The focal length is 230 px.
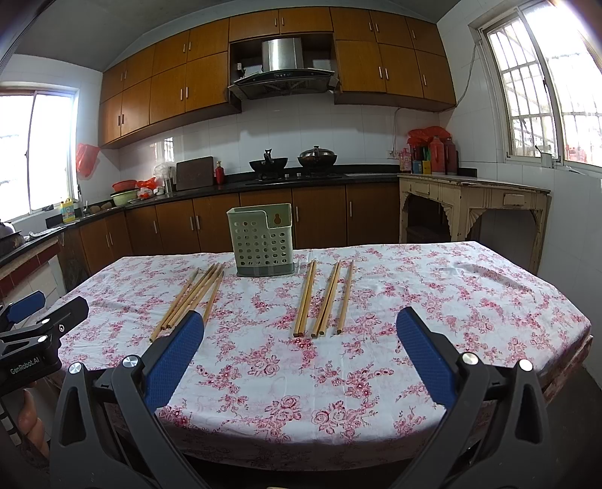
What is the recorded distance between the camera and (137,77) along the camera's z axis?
56.15 inches

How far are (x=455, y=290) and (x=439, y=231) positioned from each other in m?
1.088

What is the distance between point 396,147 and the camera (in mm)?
1998

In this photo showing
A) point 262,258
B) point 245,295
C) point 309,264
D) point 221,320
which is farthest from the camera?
point 309,264

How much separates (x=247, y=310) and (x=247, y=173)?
1.951 m

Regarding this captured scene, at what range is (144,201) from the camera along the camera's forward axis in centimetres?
171.9

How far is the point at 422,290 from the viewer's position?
38.5 cm

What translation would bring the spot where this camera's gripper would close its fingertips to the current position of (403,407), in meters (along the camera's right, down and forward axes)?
(0.102, 0.129, 0.045)

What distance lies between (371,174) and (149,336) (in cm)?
197.4

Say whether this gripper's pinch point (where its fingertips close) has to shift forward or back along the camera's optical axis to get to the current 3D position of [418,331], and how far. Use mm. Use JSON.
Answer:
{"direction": "back", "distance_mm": 42}

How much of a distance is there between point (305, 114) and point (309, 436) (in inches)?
89.01

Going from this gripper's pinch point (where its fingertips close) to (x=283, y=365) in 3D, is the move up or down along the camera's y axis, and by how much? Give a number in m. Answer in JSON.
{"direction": "down", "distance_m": 0.109}

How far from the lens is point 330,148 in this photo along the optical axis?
2.029 metres

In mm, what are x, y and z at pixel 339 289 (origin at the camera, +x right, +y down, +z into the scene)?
(73, 84, 421)

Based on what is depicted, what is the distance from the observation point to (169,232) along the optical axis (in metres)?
1.696

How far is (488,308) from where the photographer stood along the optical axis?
11.32 inches

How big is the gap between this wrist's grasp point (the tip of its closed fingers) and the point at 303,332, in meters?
0.194

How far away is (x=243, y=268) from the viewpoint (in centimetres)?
49.5

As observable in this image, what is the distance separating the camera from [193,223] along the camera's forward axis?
65.87 inches

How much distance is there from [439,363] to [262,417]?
194 mm

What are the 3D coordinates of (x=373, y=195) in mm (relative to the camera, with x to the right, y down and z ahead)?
(527, -350, 1596)

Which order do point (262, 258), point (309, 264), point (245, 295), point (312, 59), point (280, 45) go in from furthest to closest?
point (312, 59) > point (280, 45) > point (309, 264) > point (262, 258) > point (245, 295)

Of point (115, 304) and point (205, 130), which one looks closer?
point (115, 304)

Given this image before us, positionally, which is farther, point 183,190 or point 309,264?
point 183,190

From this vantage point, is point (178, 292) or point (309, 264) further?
point (309, 264)

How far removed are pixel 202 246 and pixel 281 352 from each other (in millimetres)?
1646

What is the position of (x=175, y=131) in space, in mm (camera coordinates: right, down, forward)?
(-1325, -1194, 1979)
